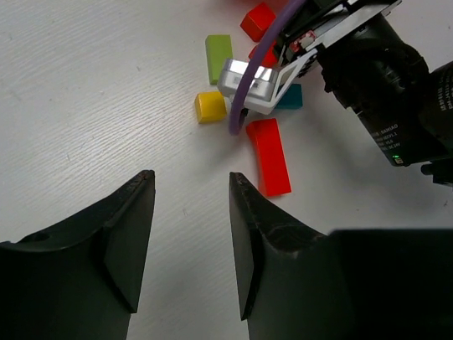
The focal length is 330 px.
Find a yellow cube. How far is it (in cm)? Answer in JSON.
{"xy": [210, 105], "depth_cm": 31.8}
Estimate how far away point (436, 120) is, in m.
0.205
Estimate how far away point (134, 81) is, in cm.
33.3
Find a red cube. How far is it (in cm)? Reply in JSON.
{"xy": [258, 20], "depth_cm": 34.3}
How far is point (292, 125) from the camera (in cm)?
35.6
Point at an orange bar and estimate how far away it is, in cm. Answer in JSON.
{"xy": [269, 156], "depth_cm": 32.0}
